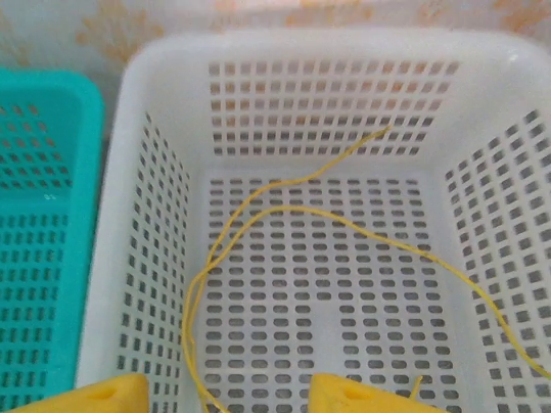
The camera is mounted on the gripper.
how much do we shift the wrist sideways to center the fingers on the white basket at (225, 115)
Answer in inches.
Left: 0.1 inches
fingertips to the white basket, forward component along the approach axis only? Answer in inches.
About 9.2 inches
